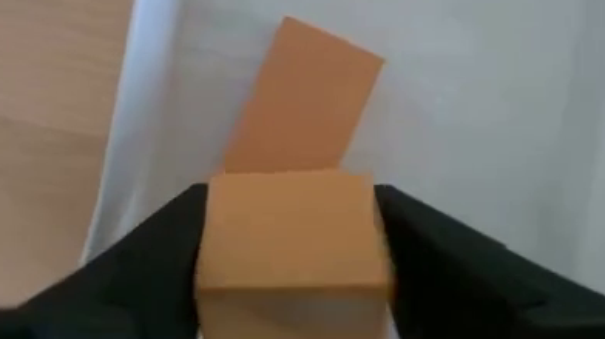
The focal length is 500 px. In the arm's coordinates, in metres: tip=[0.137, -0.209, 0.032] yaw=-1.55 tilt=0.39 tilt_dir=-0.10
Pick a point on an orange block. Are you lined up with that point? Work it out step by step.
Orange block: at (295, 259)
Spot straight below the gripper: (295, 216)
Gap right in the image: about -0.005 m
Gap up in the image: about -0.002 m
Image right, in the arm's axes = (cos(yaw), sin(yaw)) = (cos(-1.55), sin(-1.55)) = (0.021, -1.000)
Image up, in the arm's axes = (-sin(yaw), cos(yaw)) = (1.000, 0.021)
Move = gap right * image right + gap up * image up = -0.005 * (0.021, -1.000) + (-0.002) * (1.000, 0.021) = (-0.002, 0.005) m
Target = tip + move = (0.137, -0.209) + (-0.002, 0.005) = (0.135, -0.204) m
Length of the move = sqrt((-0.002)^2 + 0.005^2) = 0.005 m
Lined up (within 0.02 m)? 0.005 < 0.02, so yes
